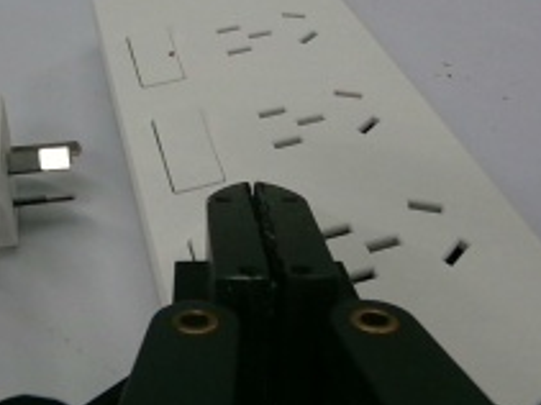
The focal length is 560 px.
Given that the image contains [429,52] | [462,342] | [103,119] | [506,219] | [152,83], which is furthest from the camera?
[429,52]

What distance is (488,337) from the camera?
116 mm

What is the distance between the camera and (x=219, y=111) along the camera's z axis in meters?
0.157

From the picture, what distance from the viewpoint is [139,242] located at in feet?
0.517

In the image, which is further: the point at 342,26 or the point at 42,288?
the point at 342,26

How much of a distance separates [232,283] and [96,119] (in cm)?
13.1

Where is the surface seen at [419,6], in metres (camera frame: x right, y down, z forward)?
(0.060, -0.081, 0.237)

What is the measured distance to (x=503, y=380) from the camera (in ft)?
0.360

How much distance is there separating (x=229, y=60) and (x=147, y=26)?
0.114ft

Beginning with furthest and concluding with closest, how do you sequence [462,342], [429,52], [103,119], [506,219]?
[429,52] → [103,119] → [506,219] → [462,342]

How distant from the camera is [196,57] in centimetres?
17.3

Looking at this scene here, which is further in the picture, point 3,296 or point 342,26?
point 342,26

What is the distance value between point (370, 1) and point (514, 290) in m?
0.157

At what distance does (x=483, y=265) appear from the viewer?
127mm

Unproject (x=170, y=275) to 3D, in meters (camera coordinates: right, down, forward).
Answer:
(-0.019, 0.014, 0.103)

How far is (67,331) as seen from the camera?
0.455ft

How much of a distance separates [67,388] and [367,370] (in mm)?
92

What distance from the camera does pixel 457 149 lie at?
149mm

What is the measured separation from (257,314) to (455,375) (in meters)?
0.027

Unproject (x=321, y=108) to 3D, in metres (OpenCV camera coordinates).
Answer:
(0.014, -0.026, 0.159)

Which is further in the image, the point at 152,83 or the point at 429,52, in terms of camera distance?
the point at 429,52

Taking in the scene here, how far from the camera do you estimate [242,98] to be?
16.1 cm

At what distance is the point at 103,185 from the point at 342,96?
7.7 centimetres
